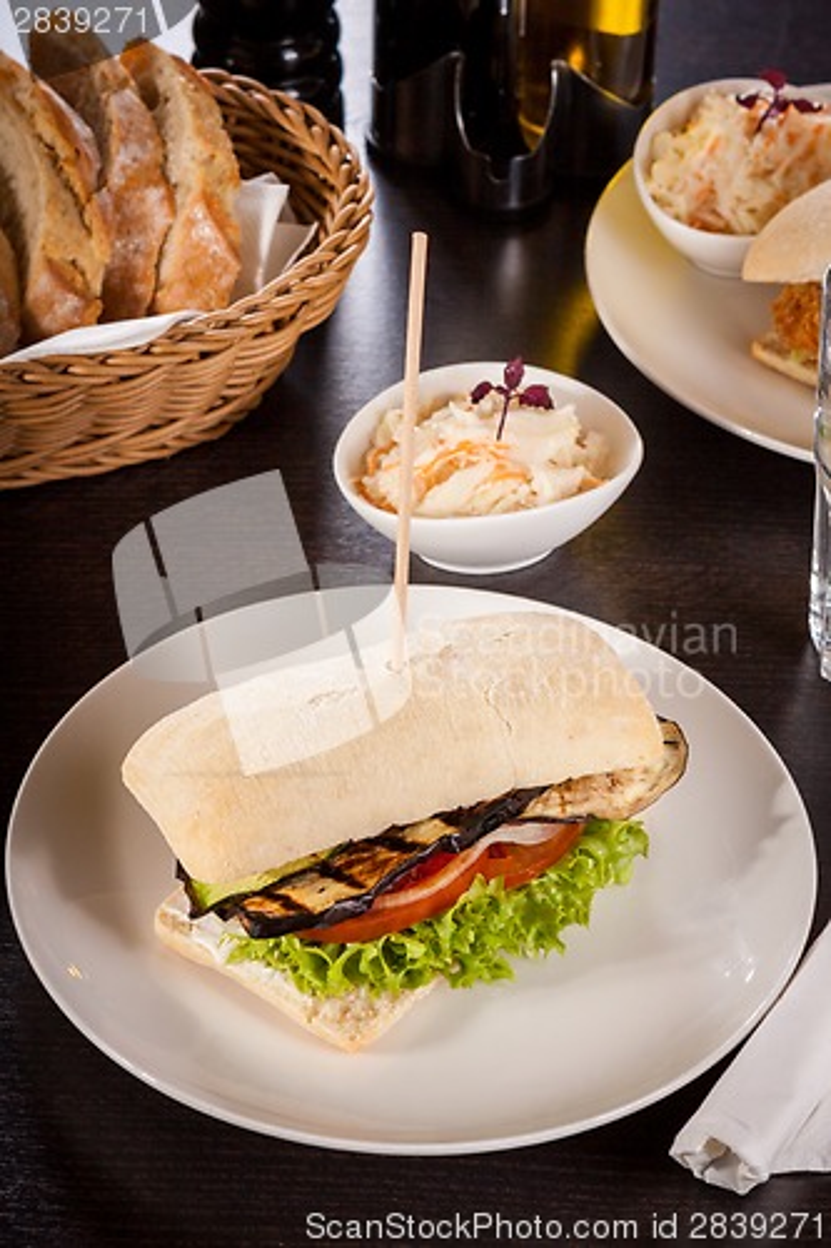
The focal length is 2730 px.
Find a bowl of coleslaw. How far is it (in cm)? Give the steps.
Location: (490, 465)
Edges: (335, 475), (642, 453)
Apparent size = √((642 - 335)² + (475 - 453)²) = 308 px
True size ≈ 11.5 cm
Depth = focal length · true size / apparent size = 2730 · 11.5 / 308 = 101.9 cm
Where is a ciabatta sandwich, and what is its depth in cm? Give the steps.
Location: (403, 817)
Edges: (158, 912), (677, 727)
Apparent size = √((677 - 158)² + (912 - 727)²) = 551 px
True size ≈ 17.3 cm
Depth = focal length · true size / apparent size = 2730 · 17.3 / 551 = 85.7 cm
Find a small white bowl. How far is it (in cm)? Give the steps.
Location: (510, 525)
Edges: (338, 485), (640, 465)
Apparent size = √((640 - 338)² + (485 - 465)²) = 303 px
True size ≈ 11.2 cm
Depth = focal length · true size / apparent size = 2730 · 11.2 / 303 = 100.9 cm
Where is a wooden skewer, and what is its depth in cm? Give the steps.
Location: (408, 438)
Edges: (398, 667), (417, 233)
Apparent size = √((417 - 398)² + (667 - 233)²) = 434 px
True size ≈ 12.7 cm
Depth = focal length · true size / apparent size = 2730 · 12.7 / 434 = 79.9 cm
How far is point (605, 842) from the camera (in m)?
0.882
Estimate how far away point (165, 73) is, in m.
1.108
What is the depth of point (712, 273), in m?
1.202
